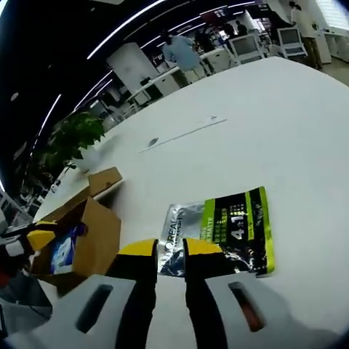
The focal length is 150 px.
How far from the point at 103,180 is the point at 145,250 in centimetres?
26.7

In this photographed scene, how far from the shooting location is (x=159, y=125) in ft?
1.92

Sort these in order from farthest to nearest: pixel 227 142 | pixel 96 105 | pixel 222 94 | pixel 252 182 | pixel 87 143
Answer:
1. pixel 96 105
2. pixel 87 143
3. pixel 222 94
4. pixel 227 142
5. pixel 252 182

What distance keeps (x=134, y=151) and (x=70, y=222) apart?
0.34 m

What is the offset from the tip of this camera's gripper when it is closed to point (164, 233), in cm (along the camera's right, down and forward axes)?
(-2.4, 4.4, 11.0)

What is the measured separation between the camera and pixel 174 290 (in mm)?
162

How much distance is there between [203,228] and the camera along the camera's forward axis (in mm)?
207

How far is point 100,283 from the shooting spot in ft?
0.18

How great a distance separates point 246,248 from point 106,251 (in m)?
0.22

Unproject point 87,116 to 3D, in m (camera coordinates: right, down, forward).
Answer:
(-0.437, -0.292, 0.646)

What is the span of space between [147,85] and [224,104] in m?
3.24

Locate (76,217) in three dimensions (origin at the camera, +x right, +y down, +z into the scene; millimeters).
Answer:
(-227, 101, 292)

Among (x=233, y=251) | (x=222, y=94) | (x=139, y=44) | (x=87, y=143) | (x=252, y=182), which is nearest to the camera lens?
(x=233, y=251)

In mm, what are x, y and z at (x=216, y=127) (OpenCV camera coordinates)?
(107, -119, 369)

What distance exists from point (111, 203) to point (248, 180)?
0.34 metres

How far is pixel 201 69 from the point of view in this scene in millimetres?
2161

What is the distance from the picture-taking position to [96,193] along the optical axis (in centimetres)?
27.8

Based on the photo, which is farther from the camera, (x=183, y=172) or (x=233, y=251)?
(x=183, y=172)

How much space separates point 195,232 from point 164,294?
0.335ft

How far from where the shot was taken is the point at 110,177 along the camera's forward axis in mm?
353

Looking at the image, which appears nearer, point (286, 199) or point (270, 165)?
point (286, 199)

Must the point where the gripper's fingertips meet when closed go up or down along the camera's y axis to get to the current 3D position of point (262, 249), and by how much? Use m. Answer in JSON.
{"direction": "down", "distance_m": 0.035}

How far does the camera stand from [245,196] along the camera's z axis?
0.21 metres

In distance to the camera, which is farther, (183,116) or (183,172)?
(183,116)

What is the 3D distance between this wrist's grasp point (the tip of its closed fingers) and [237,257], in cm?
8.7

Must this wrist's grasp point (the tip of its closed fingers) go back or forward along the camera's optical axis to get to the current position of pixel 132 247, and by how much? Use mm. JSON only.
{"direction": "back", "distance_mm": 32}

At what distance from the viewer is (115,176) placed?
1.243 ft
